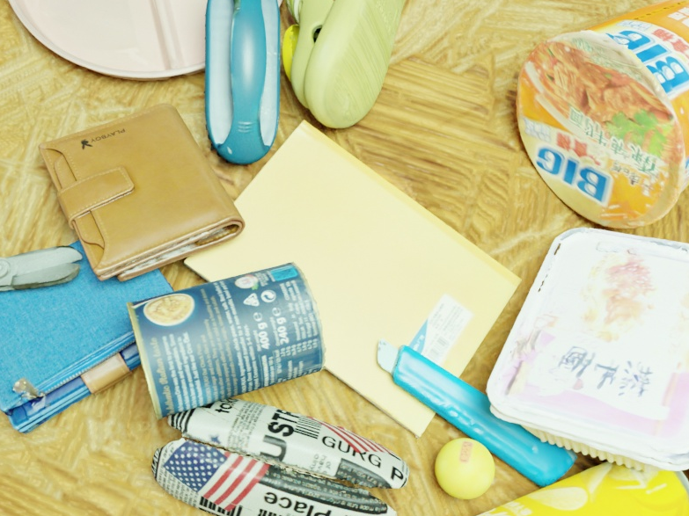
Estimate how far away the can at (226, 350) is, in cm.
51.2
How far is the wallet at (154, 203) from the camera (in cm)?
57.1
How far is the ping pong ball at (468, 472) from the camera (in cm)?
54.4
